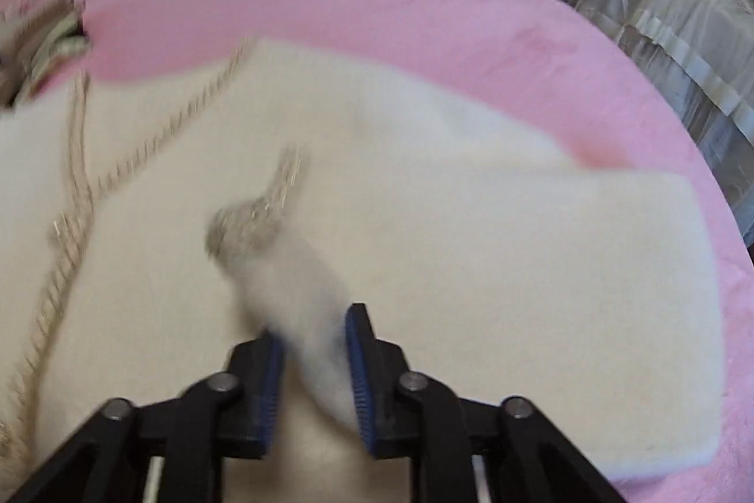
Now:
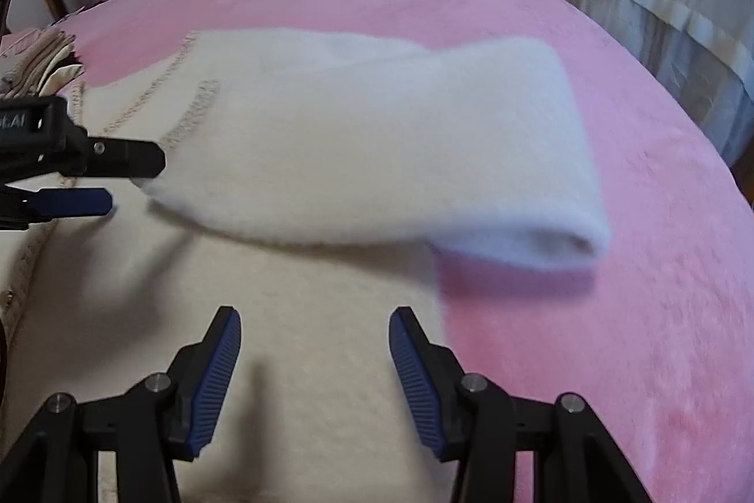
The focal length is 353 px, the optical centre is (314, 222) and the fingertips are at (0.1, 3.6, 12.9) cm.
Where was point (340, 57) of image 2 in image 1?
[462, 135]
